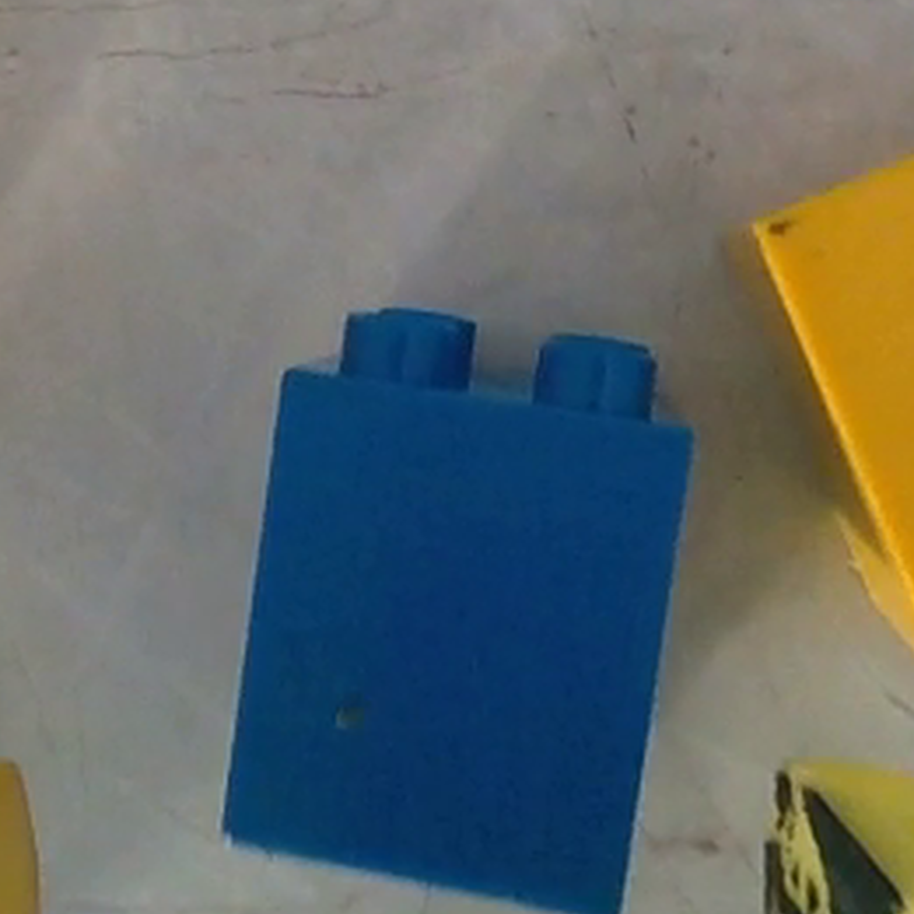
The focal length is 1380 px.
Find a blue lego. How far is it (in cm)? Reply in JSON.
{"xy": [464, 635], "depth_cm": 10.4}
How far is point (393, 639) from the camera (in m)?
0.10
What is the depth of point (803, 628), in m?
0.13
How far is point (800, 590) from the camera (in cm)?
13.2
